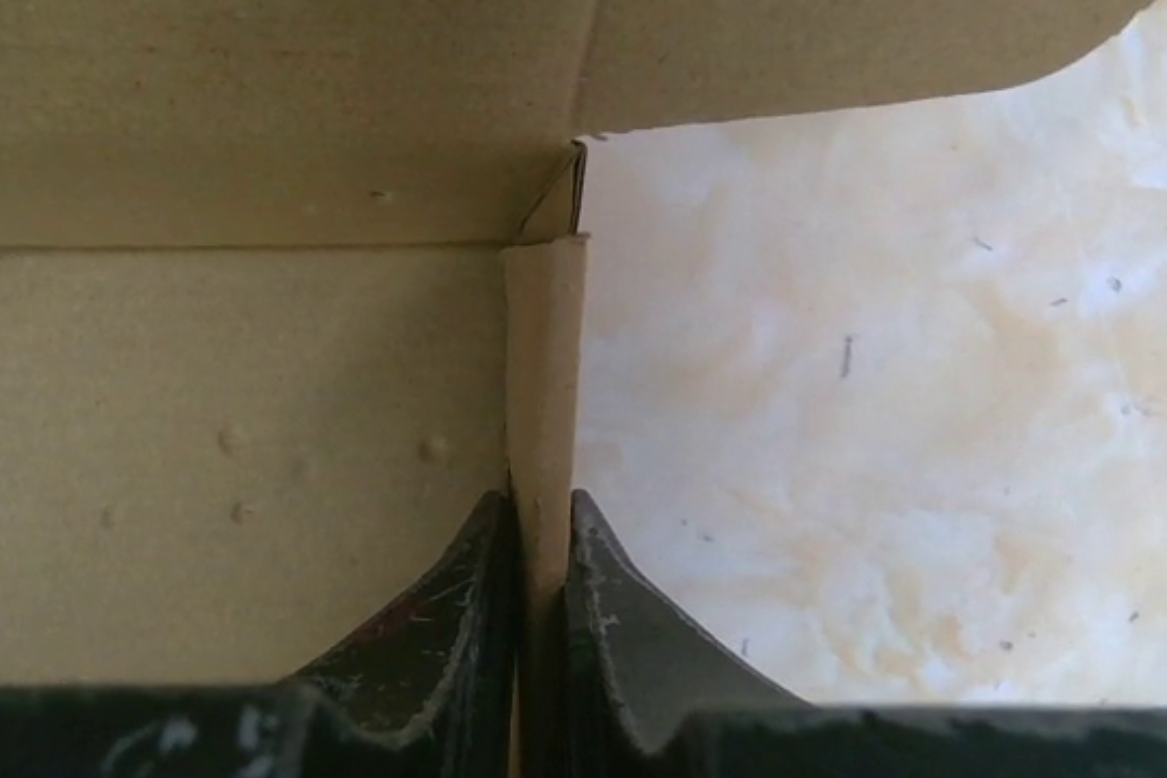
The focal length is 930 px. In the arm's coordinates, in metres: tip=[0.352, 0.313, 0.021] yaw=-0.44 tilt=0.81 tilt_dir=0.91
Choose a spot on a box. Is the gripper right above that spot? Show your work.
Box: at (121, 121)
Spot straight below the gripper: (532, 499)
Offset right in the picture ~ -0.052 m
Offset up in the picture ~ 0.052 m
Picture right, in the arm's axes = (cos(yaw), sin(yaw)) = (cos(-0.44), sin(-0.44)) = (0.905, -0.426)
Picture up, in the arm's axes = (-sin(yaw), cos(yaw)) = (0.426, 0.905)
Move = offset right * picture right + offset up * picture up = -0.052 * (0.905, -0.426) + 0.052 * (0.426, 0.905) = (-0.025, 0.069) m
Goal = tip + move = (0.352, 0.313) + (-0.025, 0.069) = (0.327, 0.382) m
Distance to move = sqrt((-0.025)**2 + 0.069**2) = 0.073 m
Lined up (within 0.02 m)? 0.073 >= 0.02, so no
